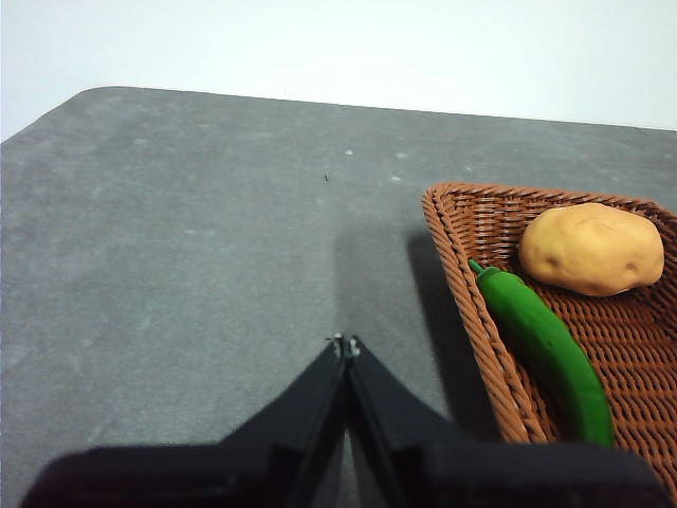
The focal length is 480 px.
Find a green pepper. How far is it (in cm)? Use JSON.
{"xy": [544, 343], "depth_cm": 26.3}
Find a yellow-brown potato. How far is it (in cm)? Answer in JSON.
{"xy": [593, 249], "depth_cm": 31.2}
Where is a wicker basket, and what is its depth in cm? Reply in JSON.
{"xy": [626, 330], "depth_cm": 31.7}
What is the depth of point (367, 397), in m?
0.095
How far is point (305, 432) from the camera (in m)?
0.082
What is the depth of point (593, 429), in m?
0.226
